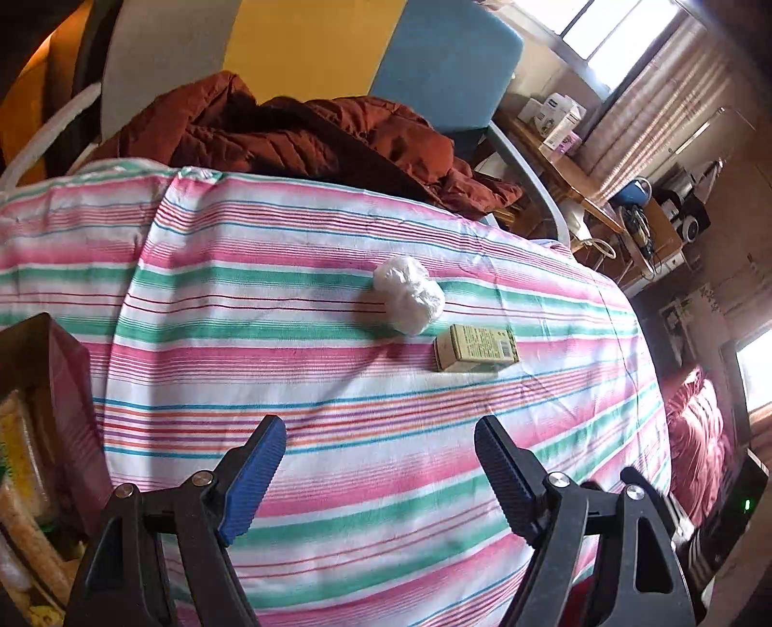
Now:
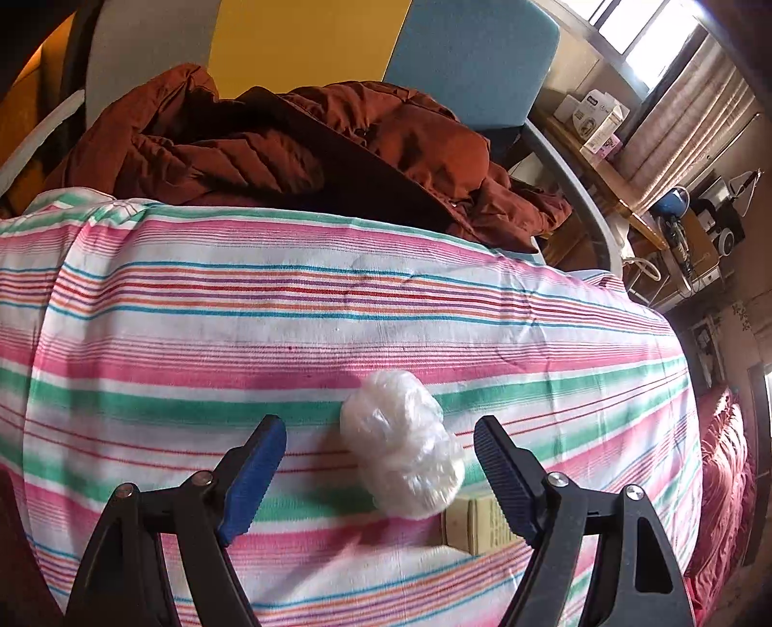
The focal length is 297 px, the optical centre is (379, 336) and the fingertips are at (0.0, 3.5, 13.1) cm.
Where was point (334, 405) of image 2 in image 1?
[366, 278]
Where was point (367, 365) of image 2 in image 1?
[382, 260]
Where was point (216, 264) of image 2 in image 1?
[287, 205]
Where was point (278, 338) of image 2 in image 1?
[331, 244]
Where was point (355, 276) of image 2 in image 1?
[371, 218]
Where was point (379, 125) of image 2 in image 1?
[376, 130]
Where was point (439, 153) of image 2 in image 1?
[418, 150]
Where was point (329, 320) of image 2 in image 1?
[359, 237]
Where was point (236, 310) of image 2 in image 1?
[304, 229]
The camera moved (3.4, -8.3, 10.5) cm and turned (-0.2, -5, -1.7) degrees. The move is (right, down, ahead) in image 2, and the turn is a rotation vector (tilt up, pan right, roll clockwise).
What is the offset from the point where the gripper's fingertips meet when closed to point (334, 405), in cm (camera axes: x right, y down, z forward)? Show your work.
Match in image 1: (366, 278)
Lens distortion: small
Without the rotation = (366, 278) rotated by (0.2, 5, 1.7) degrees = (394, 277)
Shift in y = 277 - 405 = -128 px
Pixels from centre = 277 - 336 = -59 px
Depth = (focal length * move down - pixels from centre * move ahead) / shift = (297 * (-8.3) - (-59) * 10.5) / (-128) = (-2465.1 - (-619.5)) / (-128) = -1845.6 / (-128) = 14.4 cm
Right of the camera = (x - centre x) * depth / focal length = (334 - 379) * 14.4 / 297 = -2.2 cm
Down from the camera = (y - centre y) * depth / focal length = (405 - 336) * 14.4 / 297 = 3.3 cm
Offset = (right, down, depth) - fingertips = (-2.2, 3.3, 14.4) - (0.0, 3.5, 13.1) = (-2.2, -0.2, 1.3) cm
If I closed now, would that point be between the fingertips? maybe
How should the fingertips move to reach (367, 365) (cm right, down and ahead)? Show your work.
Match in image 1: (382, 260)
Lens distortion: small
Without the rotation = (382, 260) rotated by (0.2, 5, 1.7) degrees = (410, 259)
Shift in y = 259 - 365 = -106 px
Pixels from centre = 259 - 336 = -77 px
Depth = (focal length * move down - pixels from centre * move ahead) / shift = (297 * (-8.3) - (-77) * 10.5) / (-106) = (-2465.1 - (-808.5)) / (-106) = -1656.6 / (-106) = 15.6 cm
Right of the camera = (x - centre x) * depth / focal length = (367 - 379) * 15.6 / 297 = -0.6 cm
Down from the camera = (y - centre y) * depth / focal length = (365 - 336) * 15.6 / 297 = 1.5 cm
Offset = (right, down, depth) - fingertips = (-0.6, 1.5, 15.6) - (0.0, 3.5, 13.1) = (-0.6, -2.0, 2.5) cm
If I closed now, would that point be between the fingertips? no
